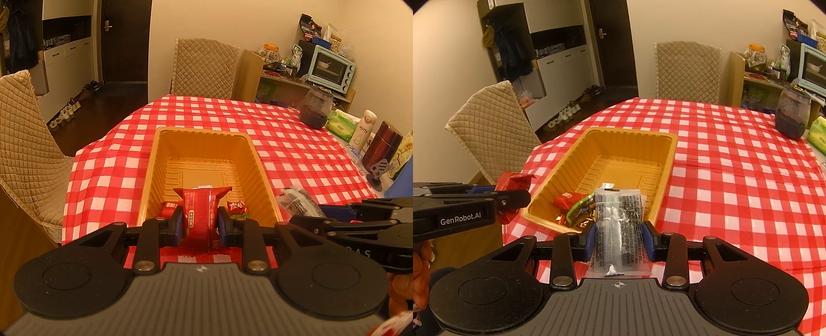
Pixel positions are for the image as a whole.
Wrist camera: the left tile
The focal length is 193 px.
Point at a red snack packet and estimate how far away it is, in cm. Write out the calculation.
Location: (200, 209)
Opposite edges: (202, 187), (204, 251)
Size in pixels = sqrt((204 - 202)^2 + (251 - 187)^2) = 64 px
Actual size: about 4.8 cm
Distance from the camera = focal length * actual size / size in pixels = 193 * 4.8 / 64 = 14.5 cm
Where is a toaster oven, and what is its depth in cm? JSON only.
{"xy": [331, 68], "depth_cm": 111.1}
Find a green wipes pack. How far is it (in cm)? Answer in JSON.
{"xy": [341, 127], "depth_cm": 67.5}
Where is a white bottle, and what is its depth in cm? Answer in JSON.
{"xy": [362, 132], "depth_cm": 54.8}
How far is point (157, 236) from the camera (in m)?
0.083
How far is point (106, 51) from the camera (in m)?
2.485
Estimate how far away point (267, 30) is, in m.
1.178
